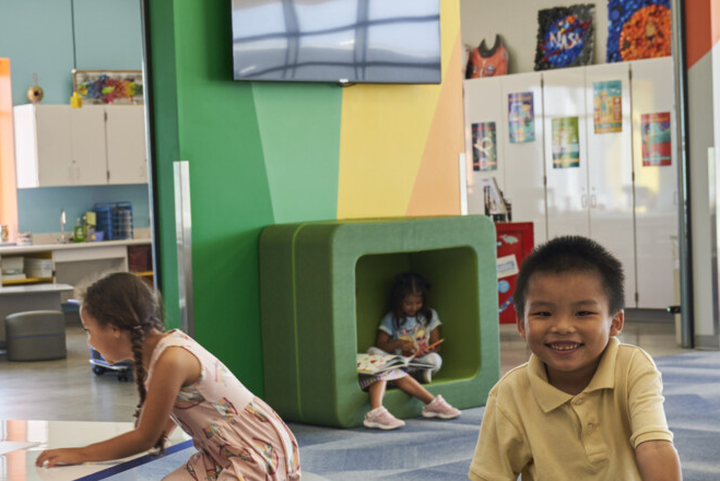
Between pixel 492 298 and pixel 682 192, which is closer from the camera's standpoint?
pixel 492 298

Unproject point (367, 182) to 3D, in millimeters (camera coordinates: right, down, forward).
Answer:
(36, -315, 7284)

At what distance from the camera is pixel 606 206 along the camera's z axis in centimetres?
1108

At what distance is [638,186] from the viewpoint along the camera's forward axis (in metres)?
10.9

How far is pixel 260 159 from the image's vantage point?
678 cm

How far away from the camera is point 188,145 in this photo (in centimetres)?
648

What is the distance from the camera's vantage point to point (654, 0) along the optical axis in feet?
36.5

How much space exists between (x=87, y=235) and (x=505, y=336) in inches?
170

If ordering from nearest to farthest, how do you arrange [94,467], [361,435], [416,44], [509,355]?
[94,467]
[361,435]
[416,44]
[509,355]

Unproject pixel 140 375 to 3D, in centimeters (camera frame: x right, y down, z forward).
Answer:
(-52, 32, 312)

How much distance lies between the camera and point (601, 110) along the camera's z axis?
1107 centimetres

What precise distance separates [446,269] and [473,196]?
15.0ft

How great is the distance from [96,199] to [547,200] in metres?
4.39

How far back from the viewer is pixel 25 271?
1158 cm

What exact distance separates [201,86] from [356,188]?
1140mm

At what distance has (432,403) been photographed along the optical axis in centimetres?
663

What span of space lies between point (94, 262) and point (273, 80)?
6028mm

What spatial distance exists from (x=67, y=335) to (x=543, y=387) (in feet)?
29.4

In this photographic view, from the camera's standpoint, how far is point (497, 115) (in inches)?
468

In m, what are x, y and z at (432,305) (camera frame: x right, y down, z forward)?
(0.37, 0.35, 7.15)

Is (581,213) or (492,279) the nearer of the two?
(492,279)

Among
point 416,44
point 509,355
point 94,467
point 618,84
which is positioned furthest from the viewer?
point 618,84

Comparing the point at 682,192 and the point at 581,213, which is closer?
the point at 682,192
